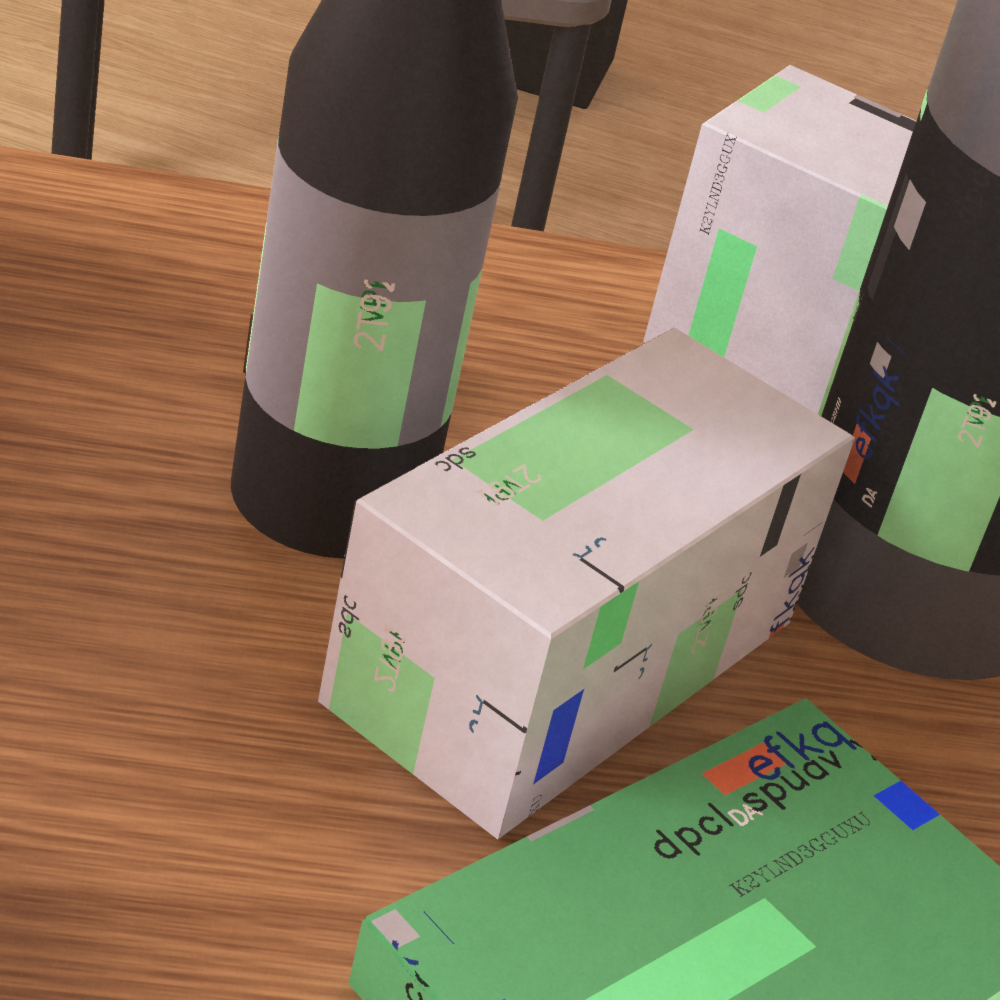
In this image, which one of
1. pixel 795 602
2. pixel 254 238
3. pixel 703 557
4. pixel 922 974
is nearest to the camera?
pixel 922 974

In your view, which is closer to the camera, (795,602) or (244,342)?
(795,602)

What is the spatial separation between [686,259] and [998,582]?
0.551 ft

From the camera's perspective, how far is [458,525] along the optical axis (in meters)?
0.540

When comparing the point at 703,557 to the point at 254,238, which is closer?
the point at 703,557

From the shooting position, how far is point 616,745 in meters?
0.586

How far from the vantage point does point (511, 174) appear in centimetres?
240.5

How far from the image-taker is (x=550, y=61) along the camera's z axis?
5.729ft

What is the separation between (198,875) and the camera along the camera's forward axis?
0.529 metres

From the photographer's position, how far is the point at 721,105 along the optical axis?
263.0 centimetres

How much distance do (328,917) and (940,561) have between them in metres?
0.203

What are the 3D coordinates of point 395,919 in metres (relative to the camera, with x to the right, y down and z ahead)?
(-0.024, 0.095, 0.499)

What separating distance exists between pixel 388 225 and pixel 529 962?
0.190 meters

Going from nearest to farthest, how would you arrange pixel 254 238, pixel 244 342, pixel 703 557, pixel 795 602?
pixel 703 557 < pixel 795 602 < pixel 244 342 < pixel 254 238

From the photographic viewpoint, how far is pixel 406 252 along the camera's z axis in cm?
57.0

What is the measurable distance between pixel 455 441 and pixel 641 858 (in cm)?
19.5

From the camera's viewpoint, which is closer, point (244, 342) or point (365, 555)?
point (365, 555)

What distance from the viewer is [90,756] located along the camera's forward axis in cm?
55.3

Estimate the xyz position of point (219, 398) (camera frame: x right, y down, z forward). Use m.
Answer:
(-0.087, -0.031, 0.681)

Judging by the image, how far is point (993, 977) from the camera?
0.519 metres

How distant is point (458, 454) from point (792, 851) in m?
0.130

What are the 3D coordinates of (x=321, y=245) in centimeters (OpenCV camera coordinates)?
(-4.6, -6.6, 57.2)

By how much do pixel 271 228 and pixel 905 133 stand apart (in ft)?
0.783
